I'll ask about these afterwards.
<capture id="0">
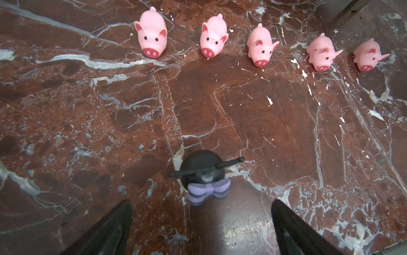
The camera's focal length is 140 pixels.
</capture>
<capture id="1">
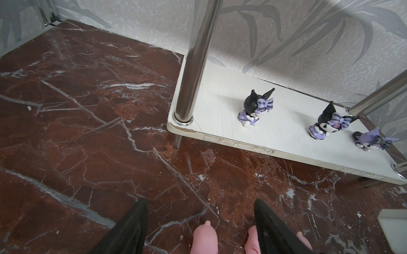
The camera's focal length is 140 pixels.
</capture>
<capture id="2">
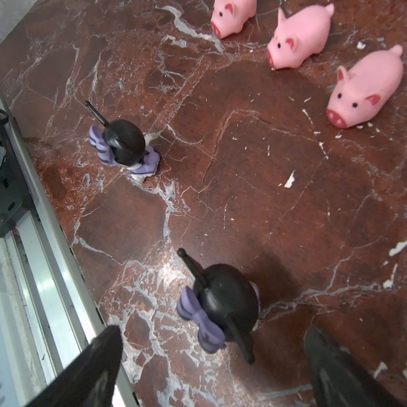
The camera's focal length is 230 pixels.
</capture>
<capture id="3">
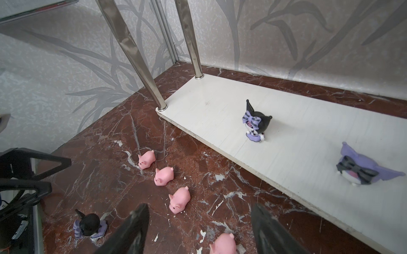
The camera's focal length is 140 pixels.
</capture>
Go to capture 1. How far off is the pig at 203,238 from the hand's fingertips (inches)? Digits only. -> 3.9
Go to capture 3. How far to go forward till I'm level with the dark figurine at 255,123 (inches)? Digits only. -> 5.5
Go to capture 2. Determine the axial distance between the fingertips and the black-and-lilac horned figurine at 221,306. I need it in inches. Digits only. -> 0.6
